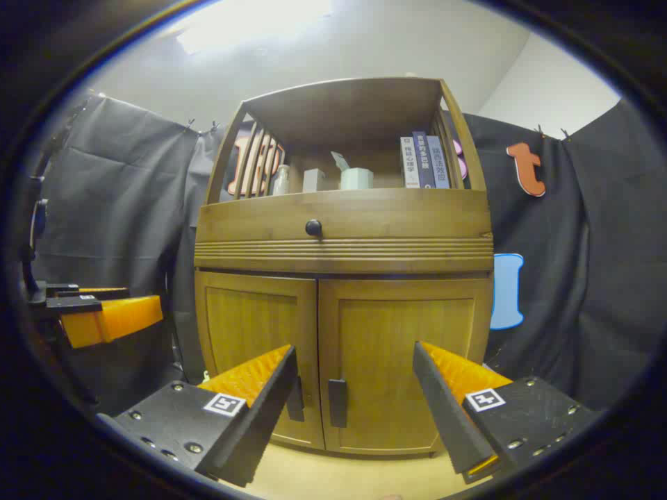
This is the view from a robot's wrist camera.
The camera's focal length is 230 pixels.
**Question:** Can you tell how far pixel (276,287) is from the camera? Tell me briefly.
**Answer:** 329 millimetres or so.

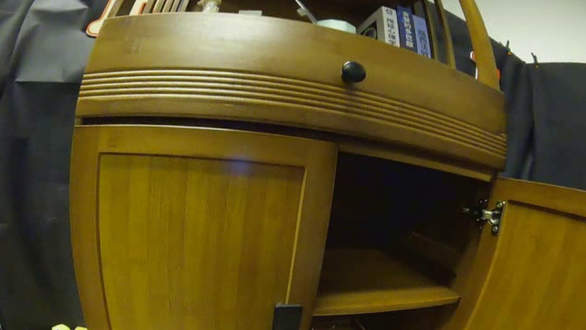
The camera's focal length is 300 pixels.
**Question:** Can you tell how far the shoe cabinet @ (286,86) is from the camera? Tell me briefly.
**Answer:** 281 millimetres or so.

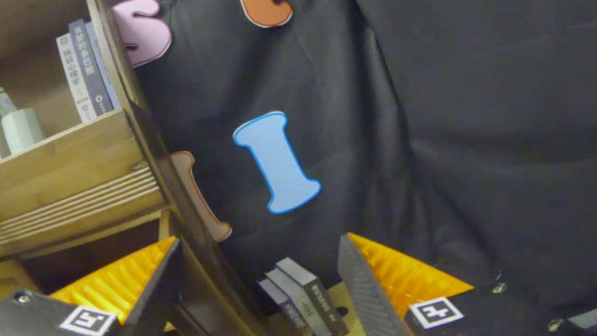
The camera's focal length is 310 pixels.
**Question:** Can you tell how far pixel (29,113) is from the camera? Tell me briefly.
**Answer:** 379 millimetres or so.

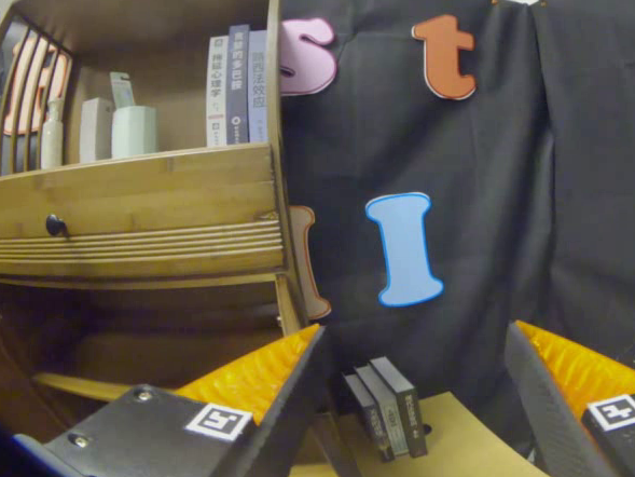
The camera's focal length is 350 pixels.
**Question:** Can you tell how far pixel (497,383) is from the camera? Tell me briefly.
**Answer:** 839 millimetres or so.

